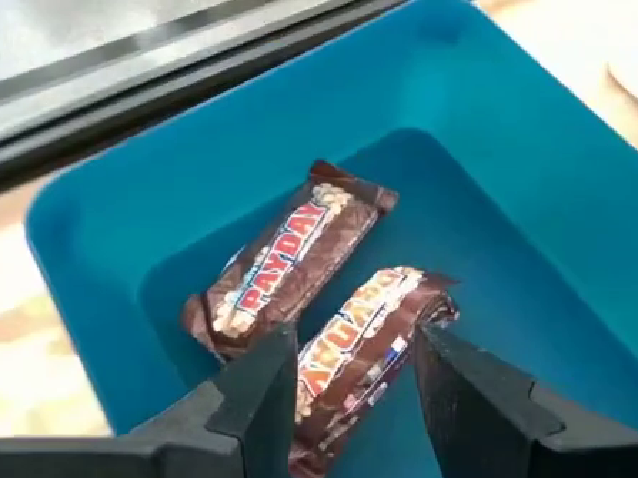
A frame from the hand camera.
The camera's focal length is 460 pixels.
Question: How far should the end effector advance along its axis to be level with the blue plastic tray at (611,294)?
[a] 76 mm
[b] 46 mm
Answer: [a] 76 mm

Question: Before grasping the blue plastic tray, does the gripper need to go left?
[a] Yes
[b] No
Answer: [b] No

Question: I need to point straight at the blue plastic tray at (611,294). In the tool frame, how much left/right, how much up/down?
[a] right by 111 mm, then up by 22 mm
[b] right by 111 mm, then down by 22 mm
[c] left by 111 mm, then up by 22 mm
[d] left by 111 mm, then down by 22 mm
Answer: [b] right by 111 mm, then down by 22 mm

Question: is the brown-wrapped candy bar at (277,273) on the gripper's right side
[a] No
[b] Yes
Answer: [a] No

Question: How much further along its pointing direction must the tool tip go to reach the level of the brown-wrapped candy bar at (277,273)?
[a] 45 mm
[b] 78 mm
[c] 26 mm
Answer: [b] 78 mm

